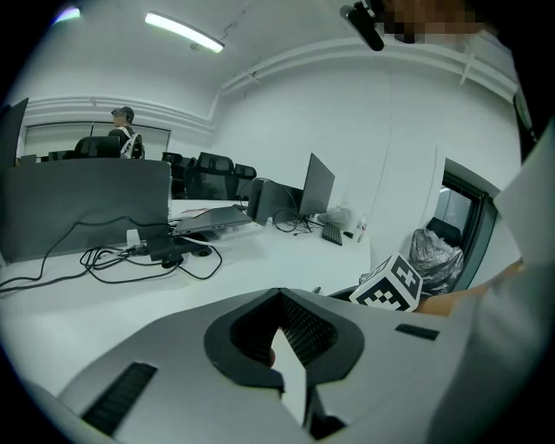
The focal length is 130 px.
Operator: does the point near 207,218 exceed 0.6 m in distance from the camera
Robot: No.
Operator: how much farther is the point at 372,165 compared to the point at 289,231
I need it in m. Leave out the unit.
Robot: 0.330
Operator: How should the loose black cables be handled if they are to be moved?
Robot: Grasp them gently by a free section and lift slowly, so that they neither snag nor pull on anything connected to them.
Operator: What's the spatial distance between the point at 167,194 and the point near 207,218? I need it in m. Leave out the unit.
Robot: 0.164
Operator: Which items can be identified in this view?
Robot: Monitor, keyboard, black cables, office chairs, white desk, black-and-white patterned marker, plastic bag
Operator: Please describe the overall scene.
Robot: The view shows a white-walled office with ceiling lights, seen through a wide-angle lens above a gripper. A white desk holds tangled black cables, a monitor and a keyboard, while black office chairs stand further back. A person wearing a cap is visible in the background beyond a dark partition.
Operator: What distance is the point at 382,209 from the camera at? I need it in m. Leave out the unit.
Robot: 1.079
